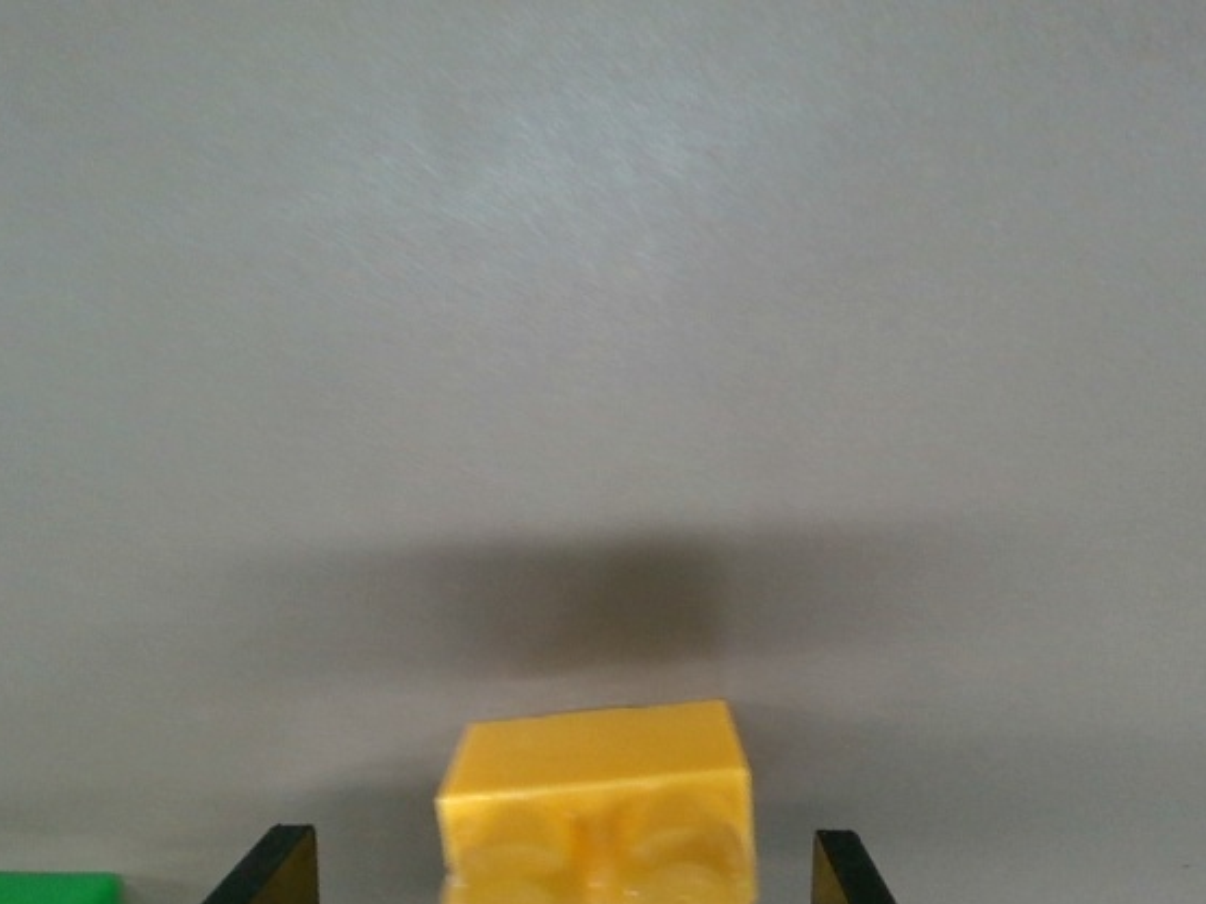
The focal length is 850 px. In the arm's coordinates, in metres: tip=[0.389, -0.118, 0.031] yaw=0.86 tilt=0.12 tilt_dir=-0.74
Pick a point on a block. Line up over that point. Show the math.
Block: at (598, 815)
Spot straight below the gripper: (568, 849)
Offset right in the picture ≈ 0.005 m
Offset up in the picture ≈ 0.005 m
Picture right, in the arm's axes = (cos(yaw), sin(yaw)) = (cos(0.86), sin(0.86)) = (0.652, 0.758)
Picture up, in the arm's axes = (-sin(yaw), cos(yaw)) = (-0.758, 0.652)
Move = offset right × picture right + offset up × picture up = 0.005 × (0.652, 0.758) + 0.005 × (-0.758, 0.652) = (-0.001, 0.007) m
Target = tip + move = (0.389, -0.118) + (-0.001, 0.007) = (0.388, -0.111) m
Length of the move = √((-0.001)² + 0.007²) = 0.007 m
Already lined up (within 0.02 m)? 0.007 < 0.02, so yes
